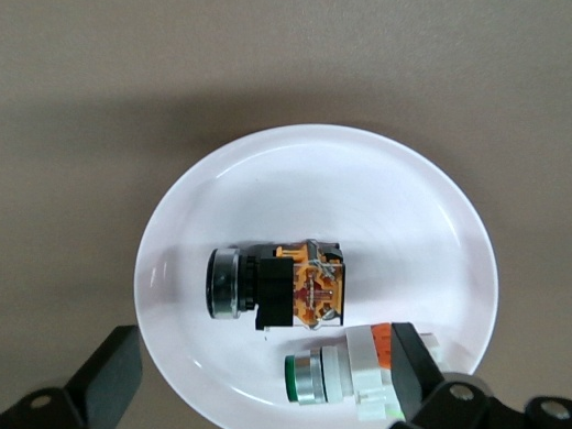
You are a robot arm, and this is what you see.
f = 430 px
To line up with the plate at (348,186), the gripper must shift right.
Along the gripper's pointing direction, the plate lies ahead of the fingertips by 2.3 inches.
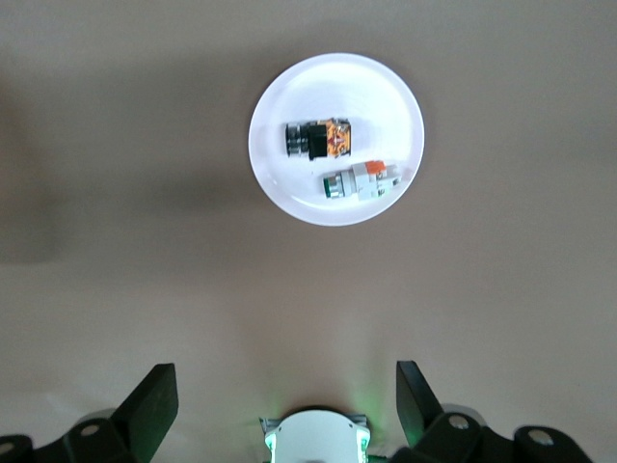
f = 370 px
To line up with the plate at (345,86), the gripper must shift right.
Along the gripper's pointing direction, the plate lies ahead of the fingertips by 9.3 inches.
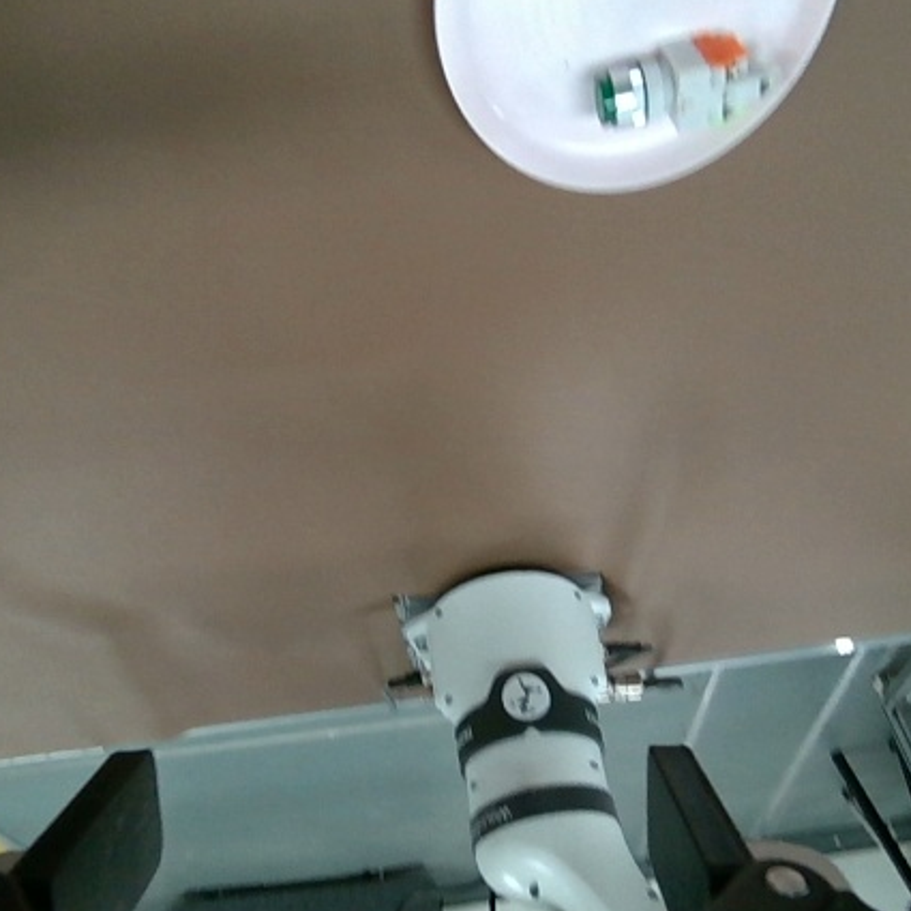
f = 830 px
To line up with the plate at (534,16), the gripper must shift right.
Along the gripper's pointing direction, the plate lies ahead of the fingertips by 9.8 inches.
